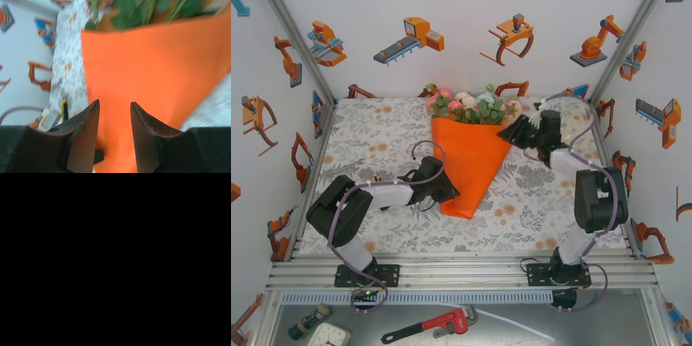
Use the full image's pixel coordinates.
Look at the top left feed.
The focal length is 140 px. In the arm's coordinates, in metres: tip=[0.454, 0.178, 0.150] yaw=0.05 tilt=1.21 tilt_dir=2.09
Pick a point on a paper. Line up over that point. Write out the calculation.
Paper: at (155, 61)
Where the gripper would land: (173, 103)
Gap right in the picture ~ -0.022 m
Gap up in the picture ~ 0.072 m
Picture right, in the arm's axes = (cos(yaw), sin(yaw)) = (cos(0.05), sin(0.05)) = (0.999, 0.050)
Picture up, in the arm's axes = (-sin(yaw), cos(yaw)) = (-0.050, 0.999)
Move = gap right * picture right + gap up * picture up = -0.022 * (0.999, 0.050) + 0.072 * (-0.050, 0.999) = (-0.026, 0.071) m
Goal = tip + move = (0.454, 0.178) + (-0.026, 0.071) = (0.428, 0.249) m
Distance to move = sqrt((-0.026)**2 + 0.071**2) = 0.076 m
Lined up before the move (within 0.02 m)? 0.076 >= 0.02, so no
